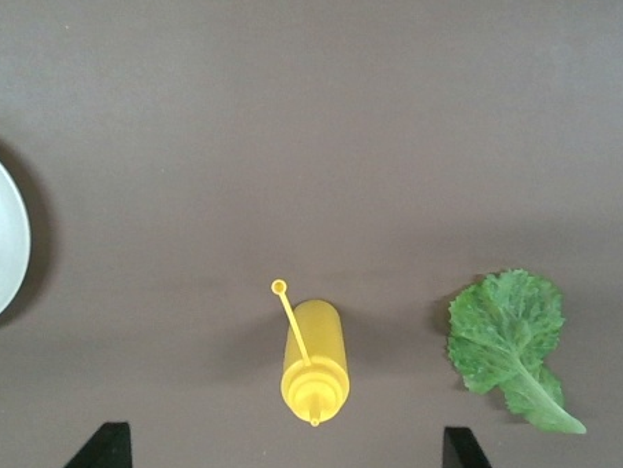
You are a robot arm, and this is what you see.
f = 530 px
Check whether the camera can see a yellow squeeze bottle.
Yes.

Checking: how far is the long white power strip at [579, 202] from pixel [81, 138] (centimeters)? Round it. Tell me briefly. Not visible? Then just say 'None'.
None

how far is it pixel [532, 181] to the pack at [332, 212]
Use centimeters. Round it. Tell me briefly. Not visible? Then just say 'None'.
None

